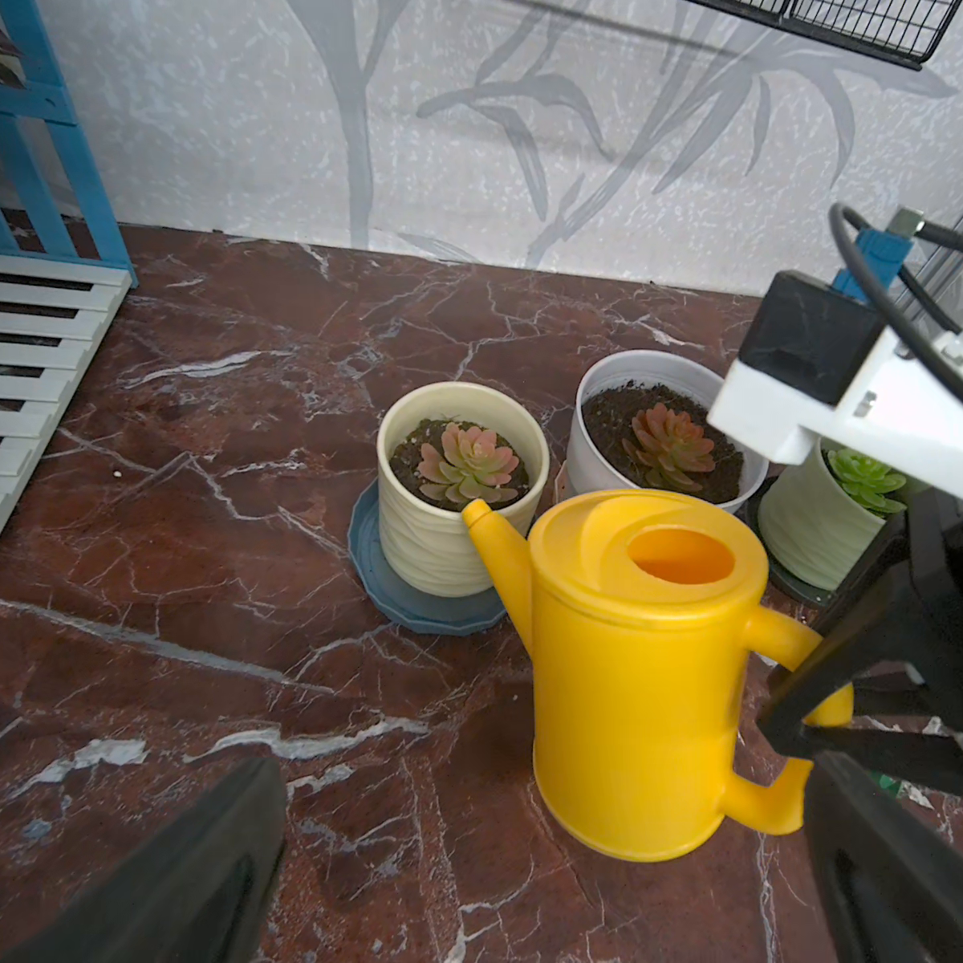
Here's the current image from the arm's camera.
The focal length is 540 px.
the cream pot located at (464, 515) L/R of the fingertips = left
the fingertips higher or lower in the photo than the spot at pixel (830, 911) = higher
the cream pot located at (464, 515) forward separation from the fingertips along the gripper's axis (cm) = 18.4
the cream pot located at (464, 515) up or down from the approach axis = down
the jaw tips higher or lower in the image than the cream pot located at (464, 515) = lower
